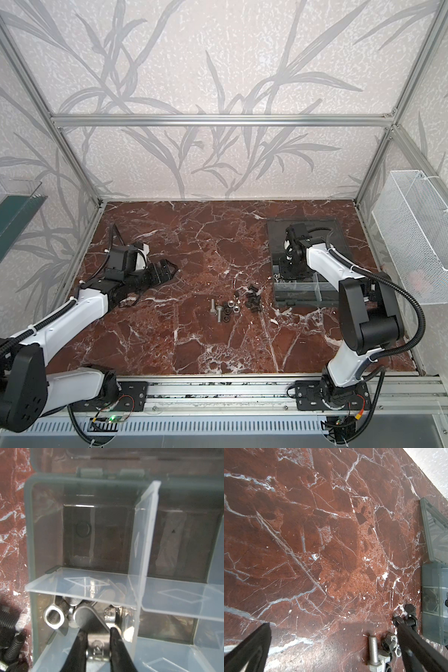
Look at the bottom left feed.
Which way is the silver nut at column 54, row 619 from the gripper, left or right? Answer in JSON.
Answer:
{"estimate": "left"}
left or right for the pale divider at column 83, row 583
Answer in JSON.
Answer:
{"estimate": "left"}
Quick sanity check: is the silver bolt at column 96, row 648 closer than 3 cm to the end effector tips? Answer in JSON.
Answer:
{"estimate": true}
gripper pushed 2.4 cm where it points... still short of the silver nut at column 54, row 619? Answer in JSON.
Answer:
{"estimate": false}
